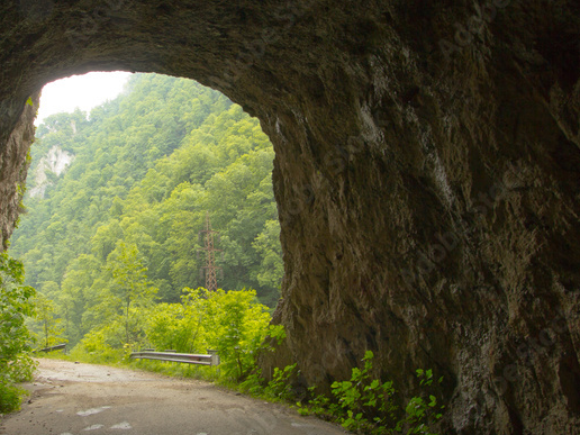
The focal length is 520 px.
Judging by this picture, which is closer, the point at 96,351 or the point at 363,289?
the point at 363,289

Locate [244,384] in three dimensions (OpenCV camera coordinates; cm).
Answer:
(-108, 378, 1183)

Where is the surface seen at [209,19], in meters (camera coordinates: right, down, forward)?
(-1.05, -2.54, 6.58)

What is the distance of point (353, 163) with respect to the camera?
7795 mm

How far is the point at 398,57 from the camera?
5.97 m

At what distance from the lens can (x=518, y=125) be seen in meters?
5.14

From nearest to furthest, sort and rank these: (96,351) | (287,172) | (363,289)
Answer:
(363,289) → (287,172) → (96,351)

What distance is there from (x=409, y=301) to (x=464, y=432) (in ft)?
5.52

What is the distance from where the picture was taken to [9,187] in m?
11.6

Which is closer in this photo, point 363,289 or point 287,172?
point 363,289

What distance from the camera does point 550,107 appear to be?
4778 mm

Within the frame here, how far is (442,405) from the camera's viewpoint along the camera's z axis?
23.0 ft

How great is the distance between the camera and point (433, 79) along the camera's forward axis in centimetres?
577

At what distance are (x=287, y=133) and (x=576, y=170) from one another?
534 centimetres

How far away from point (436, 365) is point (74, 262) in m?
67.4

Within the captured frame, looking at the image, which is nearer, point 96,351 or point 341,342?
point 341,342

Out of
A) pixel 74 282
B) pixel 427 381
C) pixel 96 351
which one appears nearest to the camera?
pixel 427 381

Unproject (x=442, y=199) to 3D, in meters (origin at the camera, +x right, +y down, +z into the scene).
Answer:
(1.69, -0.21, 6.42)

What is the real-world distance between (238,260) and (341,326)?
32.7 metres

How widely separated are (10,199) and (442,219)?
1027 cm

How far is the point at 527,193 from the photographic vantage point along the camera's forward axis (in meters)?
5.31

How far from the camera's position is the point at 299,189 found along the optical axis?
390 inches

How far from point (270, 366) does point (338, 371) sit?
269 cm
